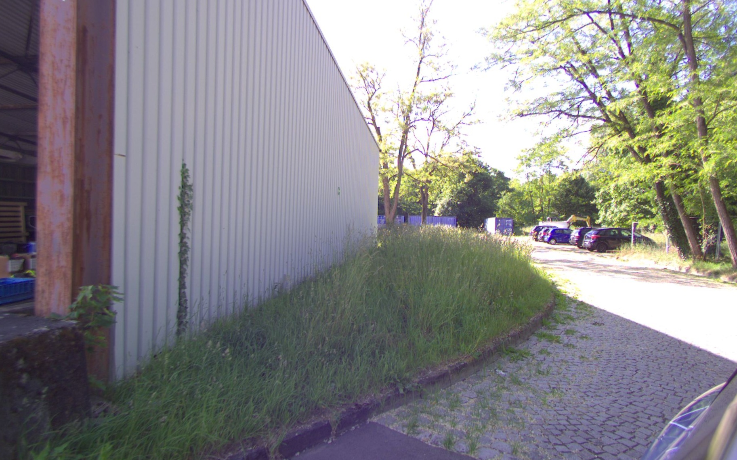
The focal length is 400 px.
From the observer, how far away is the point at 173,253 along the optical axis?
3801 millimetres

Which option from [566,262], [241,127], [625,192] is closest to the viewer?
[241,127]

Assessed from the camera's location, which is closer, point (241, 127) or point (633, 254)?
point (241, 127)

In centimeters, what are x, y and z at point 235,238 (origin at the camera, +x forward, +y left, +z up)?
(502, 168, -10)

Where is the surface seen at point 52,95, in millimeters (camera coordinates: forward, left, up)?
(2715, 2188, 897)

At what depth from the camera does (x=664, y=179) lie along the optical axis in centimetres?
1813

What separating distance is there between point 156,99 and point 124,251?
1317 millimetres

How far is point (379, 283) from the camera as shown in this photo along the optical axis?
657 cm

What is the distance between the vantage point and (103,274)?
305 cm

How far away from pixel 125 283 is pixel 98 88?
147 cm

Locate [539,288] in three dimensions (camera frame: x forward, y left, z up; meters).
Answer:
(8.12, -3.42, -1.13)

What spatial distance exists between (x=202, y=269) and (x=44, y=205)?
5.66 feet

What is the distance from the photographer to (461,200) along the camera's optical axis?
7280 cm

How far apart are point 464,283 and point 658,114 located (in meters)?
15.7

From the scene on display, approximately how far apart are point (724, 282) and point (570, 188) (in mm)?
61887

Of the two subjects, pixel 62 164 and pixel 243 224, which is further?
pixel 243 224

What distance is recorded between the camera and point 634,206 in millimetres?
44929

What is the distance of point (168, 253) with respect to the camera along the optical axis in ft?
12.3

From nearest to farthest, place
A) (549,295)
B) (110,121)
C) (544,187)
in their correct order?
(110,121) < (549,295) < (544,187)

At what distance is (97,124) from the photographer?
301cm

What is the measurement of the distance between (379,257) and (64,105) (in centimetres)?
470

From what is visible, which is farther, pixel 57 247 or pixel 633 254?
pixel 633 254

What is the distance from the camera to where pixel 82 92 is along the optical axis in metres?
2.88
